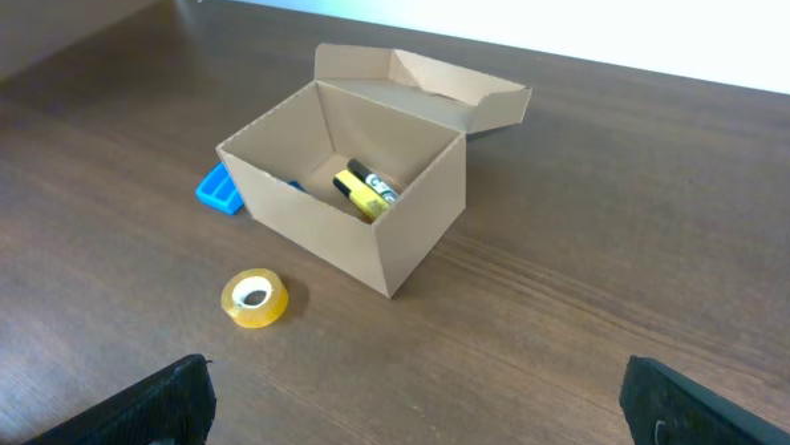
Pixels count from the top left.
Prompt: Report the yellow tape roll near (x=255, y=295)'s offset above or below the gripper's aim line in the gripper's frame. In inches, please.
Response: down: 6 inches

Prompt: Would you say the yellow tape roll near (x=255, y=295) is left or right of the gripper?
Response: left

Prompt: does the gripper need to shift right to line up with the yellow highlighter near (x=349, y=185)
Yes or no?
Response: no

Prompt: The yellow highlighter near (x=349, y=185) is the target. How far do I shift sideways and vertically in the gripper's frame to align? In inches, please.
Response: left: 3 inches, down: 4 inches

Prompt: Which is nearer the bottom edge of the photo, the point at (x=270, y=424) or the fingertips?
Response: the point at (x=270, y=424)

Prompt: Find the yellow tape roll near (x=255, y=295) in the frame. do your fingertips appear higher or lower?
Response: lower

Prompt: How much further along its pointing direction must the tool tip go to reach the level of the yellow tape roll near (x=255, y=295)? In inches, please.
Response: 11 inches

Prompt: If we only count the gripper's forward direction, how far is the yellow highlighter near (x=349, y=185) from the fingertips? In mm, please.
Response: 381 millimeters

